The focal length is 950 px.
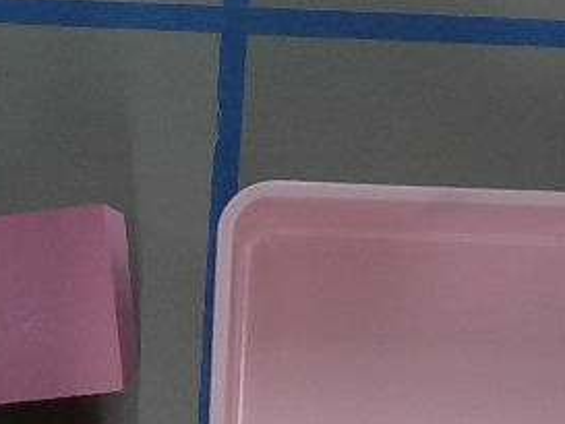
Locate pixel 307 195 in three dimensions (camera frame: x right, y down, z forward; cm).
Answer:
(0.6, -0.4, 25.5)

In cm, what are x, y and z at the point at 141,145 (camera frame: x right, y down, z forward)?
(-5.3, -2.5, 35.7)

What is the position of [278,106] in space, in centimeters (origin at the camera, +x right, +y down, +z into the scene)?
(-0.2, -3.9, 36.2)

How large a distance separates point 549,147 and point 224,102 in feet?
0.40

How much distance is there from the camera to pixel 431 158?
0.36 m

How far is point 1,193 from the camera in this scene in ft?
1.16

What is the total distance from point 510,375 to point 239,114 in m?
0.14

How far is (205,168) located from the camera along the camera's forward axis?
35.9cm

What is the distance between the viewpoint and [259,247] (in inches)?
14.04

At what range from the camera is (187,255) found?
35.7cm

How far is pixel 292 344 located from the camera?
35.7 centimetres

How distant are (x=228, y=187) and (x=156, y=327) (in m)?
0.06

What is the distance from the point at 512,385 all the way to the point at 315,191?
14.7 cm

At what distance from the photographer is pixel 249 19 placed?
0.36 m

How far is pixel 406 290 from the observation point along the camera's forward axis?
14.17 inches

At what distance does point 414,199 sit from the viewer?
256 mm

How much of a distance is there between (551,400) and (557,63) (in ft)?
0.41

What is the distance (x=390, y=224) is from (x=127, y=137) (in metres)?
0.10
